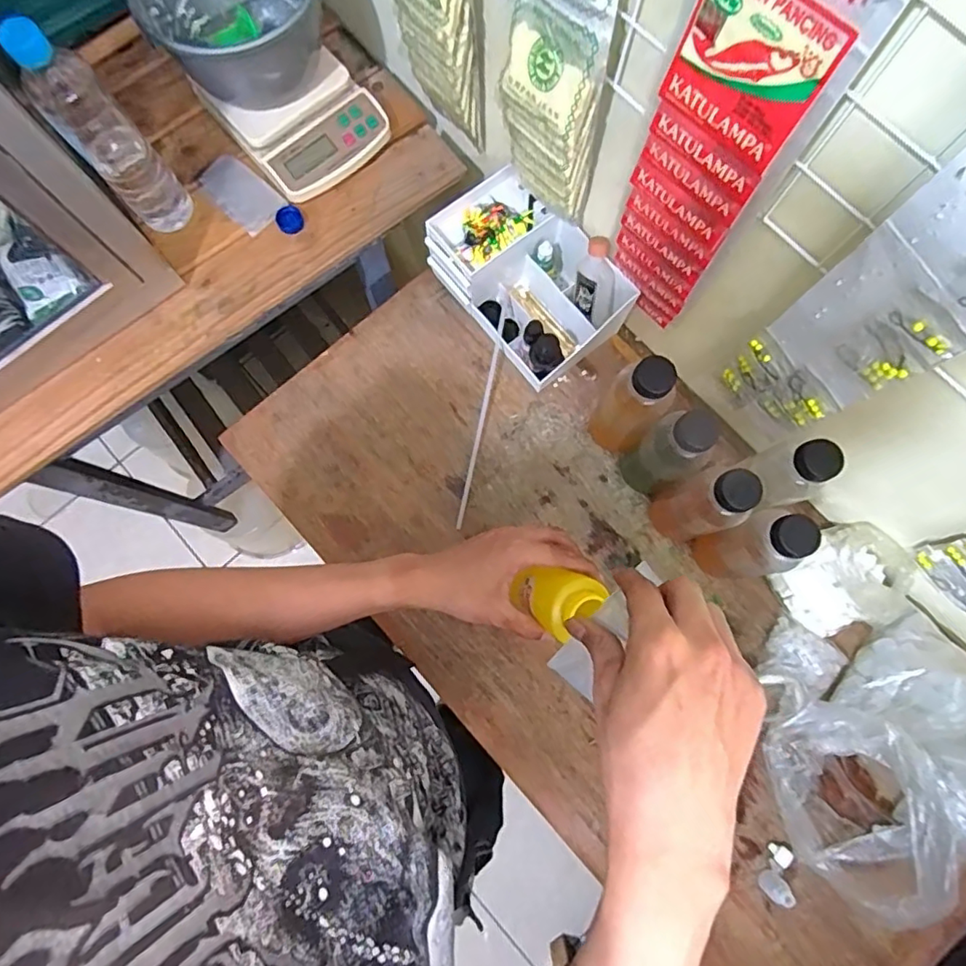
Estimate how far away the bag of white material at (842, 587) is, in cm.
65.8
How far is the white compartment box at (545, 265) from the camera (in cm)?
71.6
